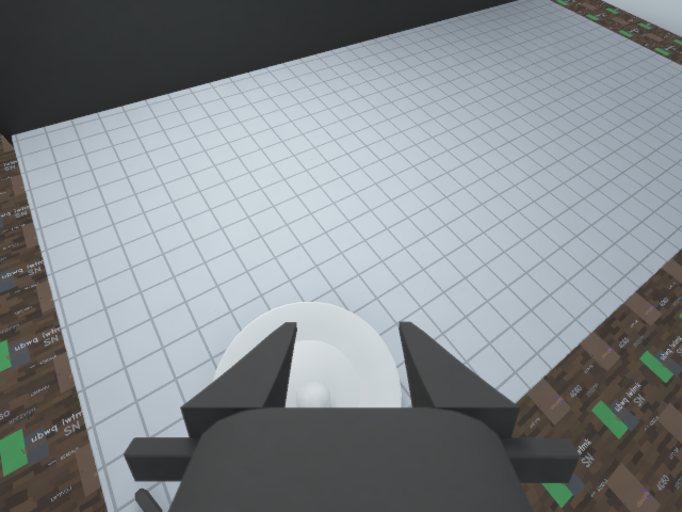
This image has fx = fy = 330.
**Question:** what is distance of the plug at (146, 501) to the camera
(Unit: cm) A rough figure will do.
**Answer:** 35 cm

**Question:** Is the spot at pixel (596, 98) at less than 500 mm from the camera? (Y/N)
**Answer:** N

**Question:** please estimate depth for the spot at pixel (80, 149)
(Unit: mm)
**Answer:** 632 mm

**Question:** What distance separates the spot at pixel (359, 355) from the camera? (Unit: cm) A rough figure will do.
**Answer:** 45 cm

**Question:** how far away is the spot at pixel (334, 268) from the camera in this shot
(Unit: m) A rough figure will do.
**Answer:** 0.53 m

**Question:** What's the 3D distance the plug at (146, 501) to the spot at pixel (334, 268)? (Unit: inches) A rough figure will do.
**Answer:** 14 in

